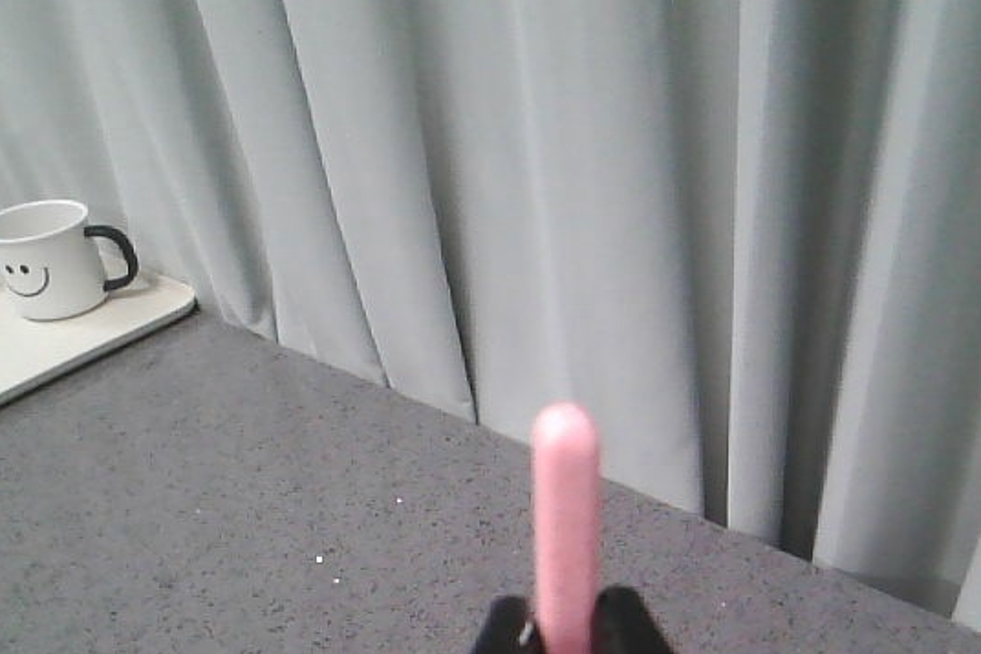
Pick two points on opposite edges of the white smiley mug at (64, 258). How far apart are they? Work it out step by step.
Actual size: about 11.5 cm
Edge pixels: (35, 202), (90, 308)
Size in pixels = sqrt((90 - 35)^2 + (308 - 202)^2) = 119 px
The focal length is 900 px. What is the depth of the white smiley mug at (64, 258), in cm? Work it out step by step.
Distance = focal length * actual size / size in pixels = 900 * 11.5 / 119 = 87.0 cm
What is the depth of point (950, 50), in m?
0.40
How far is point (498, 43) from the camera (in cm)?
53.2
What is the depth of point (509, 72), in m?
0.54
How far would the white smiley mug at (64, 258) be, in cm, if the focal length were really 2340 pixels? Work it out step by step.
Distance = focal length * actual size / size in pixels = 2340 * 11.5 / 119 = 226.1 cm
